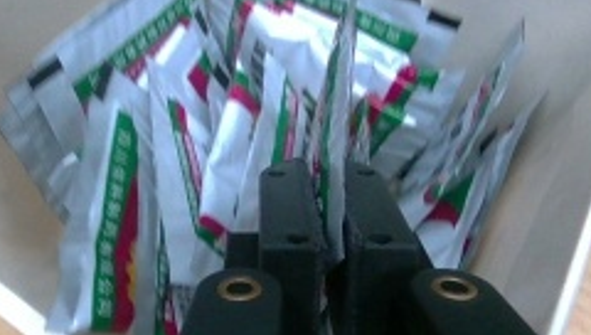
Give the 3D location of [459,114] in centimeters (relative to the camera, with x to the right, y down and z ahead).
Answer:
(5.2, -1.7, 17.5)

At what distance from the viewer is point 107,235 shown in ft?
0.421

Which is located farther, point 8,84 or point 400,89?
point 400,89

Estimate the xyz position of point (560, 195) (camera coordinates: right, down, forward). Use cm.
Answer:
(5.9, 0.6, 12.4)

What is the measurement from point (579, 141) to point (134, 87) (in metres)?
0.115

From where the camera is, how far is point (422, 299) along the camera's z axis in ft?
0.230

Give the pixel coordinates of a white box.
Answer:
(589, 121)

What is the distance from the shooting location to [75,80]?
0.453 feet

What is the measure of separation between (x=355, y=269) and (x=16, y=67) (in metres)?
0.103

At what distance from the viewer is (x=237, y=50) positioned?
17.1 cm

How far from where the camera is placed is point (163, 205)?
13.0 cm

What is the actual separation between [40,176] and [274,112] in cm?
6.9

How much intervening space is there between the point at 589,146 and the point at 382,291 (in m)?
0.075

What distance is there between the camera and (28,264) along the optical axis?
0.156 metres

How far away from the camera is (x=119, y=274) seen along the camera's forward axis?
0.403 feet

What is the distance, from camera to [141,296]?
0.389 ft

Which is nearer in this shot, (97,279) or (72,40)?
(97,279)

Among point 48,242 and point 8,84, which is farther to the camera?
point 48,242
